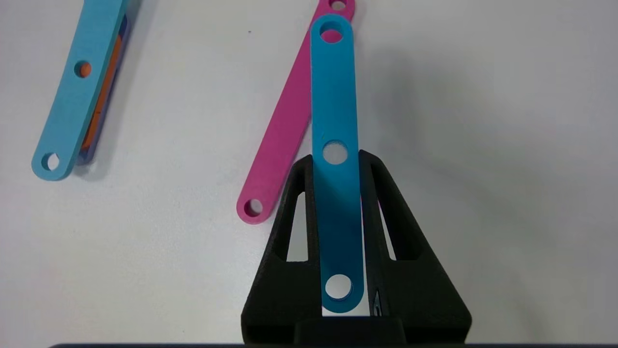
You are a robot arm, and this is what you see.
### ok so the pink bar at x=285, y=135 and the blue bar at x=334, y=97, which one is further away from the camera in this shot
The pink bar

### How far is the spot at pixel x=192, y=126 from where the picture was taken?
16.8cm

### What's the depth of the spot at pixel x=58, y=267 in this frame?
16.7cm

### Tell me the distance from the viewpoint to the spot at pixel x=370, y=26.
16.4cm

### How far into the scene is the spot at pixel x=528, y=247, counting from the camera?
15.3cm

